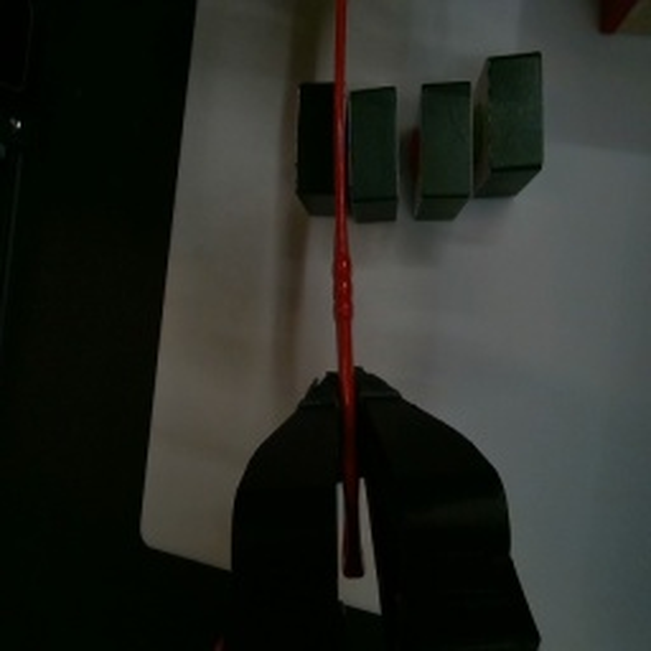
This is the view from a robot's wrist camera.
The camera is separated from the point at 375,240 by 20.6cm.
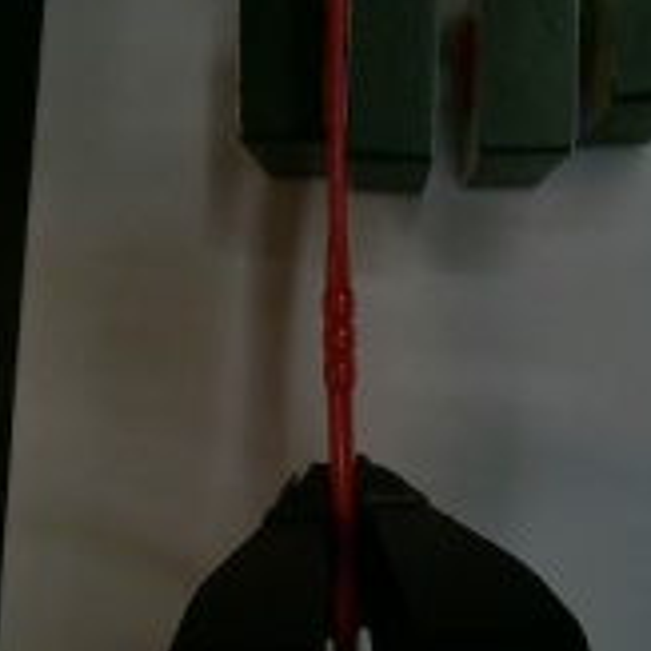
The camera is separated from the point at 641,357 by 17.1cm.
